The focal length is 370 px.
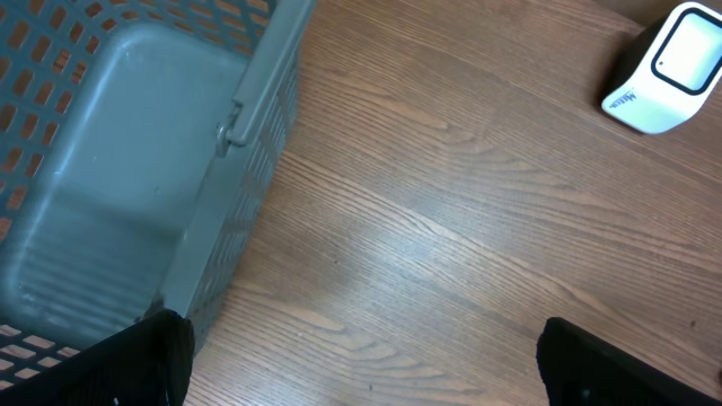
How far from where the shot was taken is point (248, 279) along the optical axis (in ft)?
1.428

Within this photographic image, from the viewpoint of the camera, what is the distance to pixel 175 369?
3.63 inches

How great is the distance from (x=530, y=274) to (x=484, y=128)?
0.196 meters

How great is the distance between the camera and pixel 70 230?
0.415 meters

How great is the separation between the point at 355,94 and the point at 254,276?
0.258 meters

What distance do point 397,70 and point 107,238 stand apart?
404 mm

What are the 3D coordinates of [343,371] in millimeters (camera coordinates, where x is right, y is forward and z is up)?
(-23, 433, -198)

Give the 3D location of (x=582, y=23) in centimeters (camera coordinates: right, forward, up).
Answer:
(30.2, 49.9, 25.0)

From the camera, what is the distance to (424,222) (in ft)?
1.497

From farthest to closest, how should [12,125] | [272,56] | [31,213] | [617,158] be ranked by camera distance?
[617,158]
[31,213]
[12,125]
[272,56]

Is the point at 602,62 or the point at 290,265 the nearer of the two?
the point at 290,265

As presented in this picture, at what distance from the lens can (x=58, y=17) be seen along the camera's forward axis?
364 millimetres

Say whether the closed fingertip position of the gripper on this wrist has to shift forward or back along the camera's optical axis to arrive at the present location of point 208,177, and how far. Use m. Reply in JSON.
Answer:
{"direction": "forward", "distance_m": 0.114}

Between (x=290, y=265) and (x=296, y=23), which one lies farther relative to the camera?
(x=290, y=265)

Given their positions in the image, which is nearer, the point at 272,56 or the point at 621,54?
the point at 272,56

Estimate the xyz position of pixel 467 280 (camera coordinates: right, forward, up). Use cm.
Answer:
(12.9, 45.3, -9.4)

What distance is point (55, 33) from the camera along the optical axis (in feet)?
1.187

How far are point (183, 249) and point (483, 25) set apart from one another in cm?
46.8

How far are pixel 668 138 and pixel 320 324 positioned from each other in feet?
1.714

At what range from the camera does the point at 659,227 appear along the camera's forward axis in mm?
478

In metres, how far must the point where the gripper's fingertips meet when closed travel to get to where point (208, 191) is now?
0.150

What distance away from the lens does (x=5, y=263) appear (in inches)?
15.55

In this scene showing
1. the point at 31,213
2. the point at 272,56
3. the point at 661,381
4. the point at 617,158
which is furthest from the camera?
the point at 617,158

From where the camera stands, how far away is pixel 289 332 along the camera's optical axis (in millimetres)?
433

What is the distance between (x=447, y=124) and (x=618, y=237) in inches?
10.54

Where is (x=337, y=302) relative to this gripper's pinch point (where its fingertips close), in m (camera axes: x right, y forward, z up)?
(-0.029, 0.345, -0.084)

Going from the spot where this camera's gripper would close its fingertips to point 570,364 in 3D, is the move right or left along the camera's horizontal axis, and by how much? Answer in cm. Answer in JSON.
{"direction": "right", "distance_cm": 4.8}
